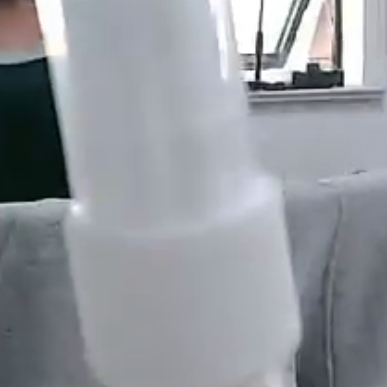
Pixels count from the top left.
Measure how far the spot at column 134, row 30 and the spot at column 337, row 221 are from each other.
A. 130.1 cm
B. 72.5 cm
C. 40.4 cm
C.
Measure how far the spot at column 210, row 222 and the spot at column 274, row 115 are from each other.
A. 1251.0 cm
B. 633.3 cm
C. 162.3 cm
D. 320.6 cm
C.
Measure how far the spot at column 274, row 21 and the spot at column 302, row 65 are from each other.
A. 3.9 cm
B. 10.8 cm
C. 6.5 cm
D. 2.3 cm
B.
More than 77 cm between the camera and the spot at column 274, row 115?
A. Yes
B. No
A.
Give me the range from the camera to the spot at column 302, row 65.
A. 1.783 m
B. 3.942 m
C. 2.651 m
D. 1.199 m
A.
